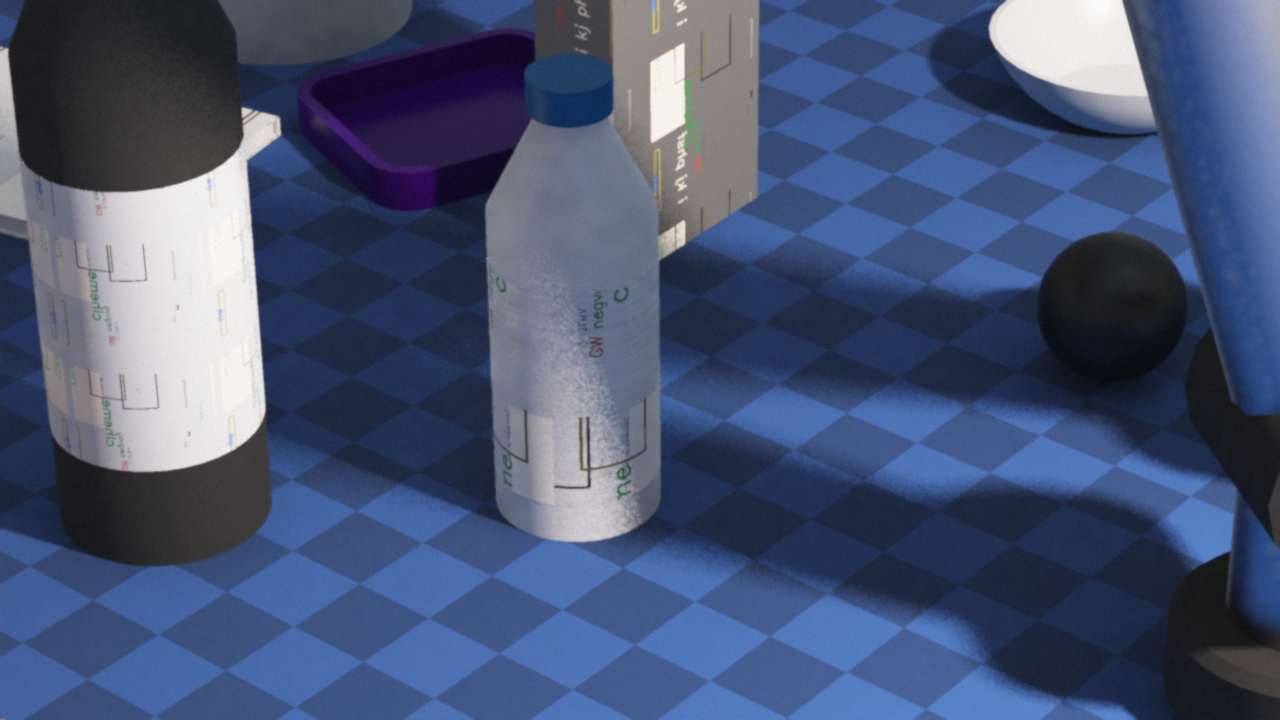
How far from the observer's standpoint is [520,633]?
120.9 centimetres

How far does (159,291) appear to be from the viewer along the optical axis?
1189 millimetres

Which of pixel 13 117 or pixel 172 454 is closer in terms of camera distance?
pixel 172 454

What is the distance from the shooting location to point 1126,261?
131.4cm

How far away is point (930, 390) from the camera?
1.34 meters

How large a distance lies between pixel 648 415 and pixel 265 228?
0.27 meters

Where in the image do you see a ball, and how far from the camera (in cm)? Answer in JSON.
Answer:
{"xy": [1112, 306], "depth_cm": 130.9}

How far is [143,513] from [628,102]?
0.27 metres

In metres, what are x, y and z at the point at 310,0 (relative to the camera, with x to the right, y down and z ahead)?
(-0.146, -0.160, 1.568)

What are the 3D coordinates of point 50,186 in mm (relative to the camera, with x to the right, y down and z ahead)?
(-196, -58, 1176)

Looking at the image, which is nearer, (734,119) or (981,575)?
(981,575)

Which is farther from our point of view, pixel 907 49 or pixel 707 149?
pixel 907 49

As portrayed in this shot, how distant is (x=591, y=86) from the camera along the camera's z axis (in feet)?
3.88

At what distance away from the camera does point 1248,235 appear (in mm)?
1047

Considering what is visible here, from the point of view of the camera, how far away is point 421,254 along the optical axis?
1434mm

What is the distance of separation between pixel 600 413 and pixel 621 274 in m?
0.05

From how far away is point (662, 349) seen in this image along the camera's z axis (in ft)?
4.49

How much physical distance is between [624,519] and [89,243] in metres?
0.22
